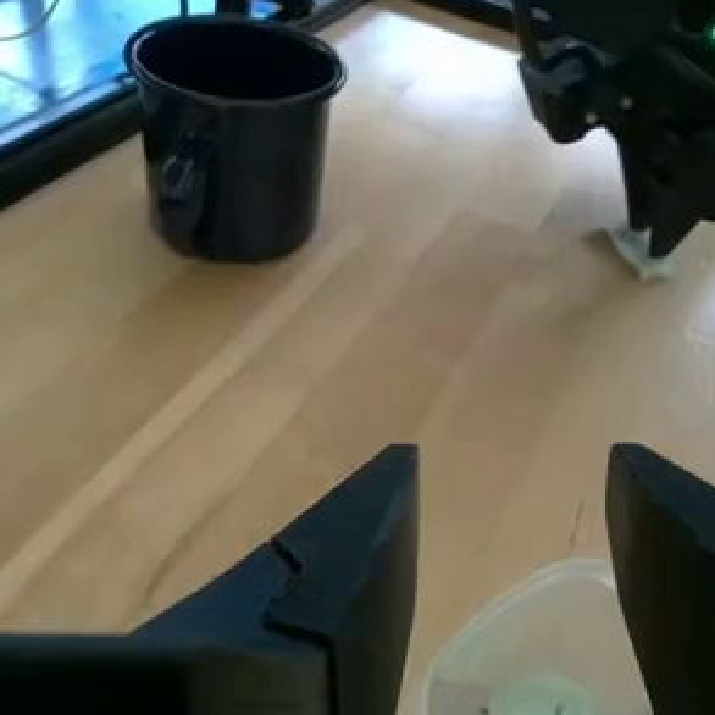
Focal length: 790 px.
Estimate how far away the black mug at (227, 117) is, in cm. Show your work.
Actual size ≈ 8.5 cm
Edges: (143, 132), (328, 100)
Size in pixels = √((328 − 143)² + (132 − 100)²) = 188 px
Distance = focal length × actual size / size in pixels = 790 × 8.5 / 188 = 35.7 cm
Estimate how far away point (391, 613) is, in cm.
8.7
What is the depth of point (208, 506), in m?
0.285
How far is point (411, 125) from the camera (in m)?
0.551
